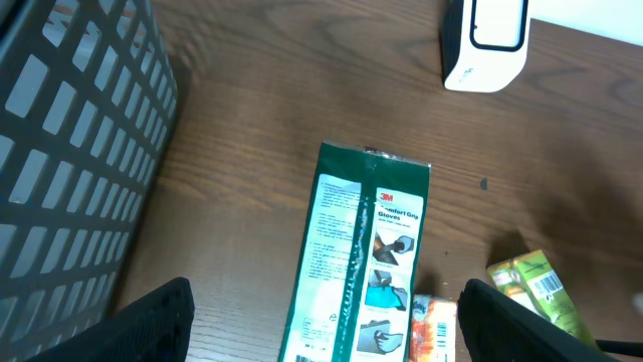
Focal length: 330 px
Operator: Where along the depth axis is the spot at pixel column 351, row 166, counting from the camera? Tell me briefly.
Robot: The spot at pixel column 351, row 166 sits about 39.3 cm away.
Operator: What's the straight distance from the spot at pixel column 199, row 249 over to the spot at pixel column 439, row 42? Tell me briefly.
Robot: Estimated: 41.4 cm.
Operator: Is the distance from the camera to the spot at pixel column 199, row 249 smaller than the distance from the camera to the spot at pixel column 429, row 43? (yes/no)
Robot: yes
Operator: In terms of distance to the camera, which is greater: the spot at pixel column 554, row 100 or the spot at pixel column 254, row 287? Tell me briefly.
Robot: That's the spot at pixel column 554, row 100.
